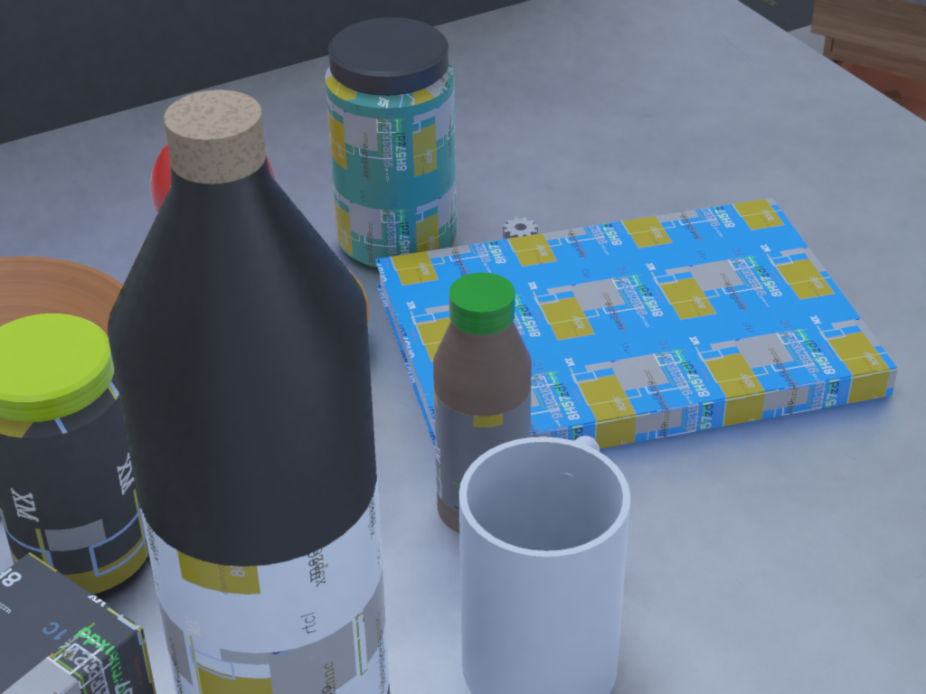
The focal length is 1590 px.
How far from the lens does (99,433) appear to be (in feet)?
2.286

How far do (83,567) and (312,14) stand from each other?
66.0 cm

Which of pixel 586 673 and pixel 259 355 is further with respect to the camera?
pixel 586 673

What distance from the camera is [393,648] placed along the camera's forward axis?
0.727 meters

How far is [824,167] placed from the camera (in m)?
1.040

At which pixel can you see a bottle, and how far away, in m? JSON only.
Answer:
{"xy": [477, 383], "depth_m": 0.721}

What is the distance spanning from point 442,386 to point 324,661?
6.79 inches

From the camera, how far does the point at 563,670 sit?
670mm

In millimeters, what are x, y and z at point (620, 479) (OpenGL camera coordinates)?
(65, -55, -659)

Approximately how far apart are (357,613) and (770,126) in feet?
1.962

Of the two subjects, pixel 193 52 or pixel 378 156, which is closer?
pixel 378 156

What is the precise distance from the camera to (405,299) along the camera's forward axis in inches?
35.48

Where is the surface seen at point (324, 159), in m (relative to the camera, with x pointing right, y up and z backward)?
(-0.092, 0.124, -1.054)

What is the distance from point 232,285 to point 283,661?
16.2cm

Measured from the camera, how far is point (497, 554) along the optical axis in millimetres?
633

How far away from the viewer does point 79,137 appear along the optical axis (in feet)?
3.538

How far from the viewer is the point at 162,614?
0.610m

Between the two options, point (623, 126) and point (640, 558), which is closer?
point (640, 558)
